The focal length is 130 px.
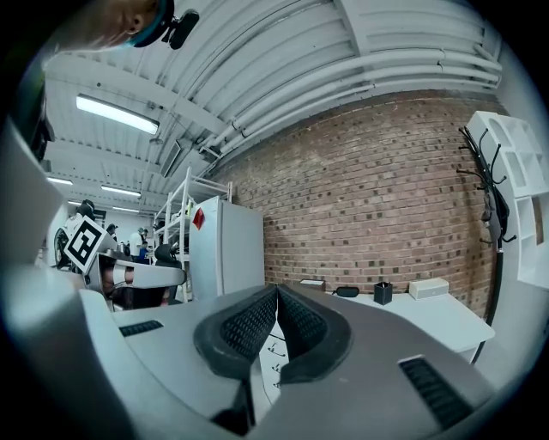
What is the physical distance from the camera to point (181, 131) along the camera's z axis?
5.132ft

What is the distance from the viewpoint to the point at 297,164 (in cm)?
126.5

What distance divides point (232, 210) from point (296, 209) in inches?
23.10

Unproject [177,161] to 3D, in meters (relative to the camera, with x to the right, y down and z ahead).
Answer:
(-1.818, -1.062, 1.905)

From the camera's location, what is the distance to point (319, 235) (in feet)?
3.501

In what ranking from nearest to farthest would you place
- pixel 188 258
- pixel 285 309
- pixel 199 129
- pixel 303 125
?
1. pixel 285 309
2. pixel 188 258
3. pixel 303 125
4. pixel 199 129

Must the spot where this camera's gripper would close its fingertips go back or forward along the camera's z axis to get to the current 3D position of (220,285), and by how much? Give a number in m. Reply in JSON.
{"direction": "forward", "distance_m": 0.721}

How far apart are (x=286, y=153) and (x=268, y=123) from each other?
438 millimetres

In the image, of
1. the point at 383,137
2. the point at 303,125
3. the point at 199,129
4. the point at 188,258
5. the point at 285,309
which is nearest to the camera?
the point at 285,309

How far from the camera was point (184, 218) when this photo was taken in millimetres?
1144

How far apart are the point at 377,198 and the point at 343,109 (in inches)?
40.22

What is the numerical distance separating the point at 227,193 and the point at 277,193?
749mm

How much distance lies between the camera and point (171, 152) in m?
1.676

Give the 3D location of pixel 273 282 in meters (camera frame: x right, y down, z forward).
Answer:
(-0.037, 0.639, 1.258)

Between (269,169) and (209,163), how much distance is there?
124.4 cm

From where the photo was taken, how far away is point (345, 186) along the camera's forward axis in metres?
0.989

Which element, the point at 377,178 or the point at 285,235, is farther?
the point at 285,235

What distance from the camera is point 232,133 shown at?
60.36 inches

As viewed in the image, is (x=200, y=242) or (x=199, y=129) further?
(x=199, y=129)

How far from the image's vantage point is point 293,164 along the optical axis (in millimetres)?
1289

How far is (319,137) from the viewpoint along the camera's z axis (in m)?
1.160

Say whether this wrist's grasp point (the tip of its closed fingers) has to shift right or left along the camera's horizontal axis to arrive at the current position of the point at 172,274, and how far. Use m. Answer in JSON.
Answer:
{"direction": "left", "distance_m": 0.135}

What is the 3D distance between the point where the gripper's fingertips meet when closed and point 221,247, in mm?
880

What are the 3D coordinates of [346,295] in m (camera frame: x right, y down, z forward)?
(0.501, 0.542, 0.796)

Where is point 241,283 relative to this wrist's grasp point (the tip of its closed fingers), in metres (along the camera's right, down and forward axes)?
(-0.283, 0.463, 0.875)

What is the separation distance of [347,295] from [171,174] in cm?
340.2

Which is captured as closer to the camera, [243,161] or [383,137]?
[383,137]
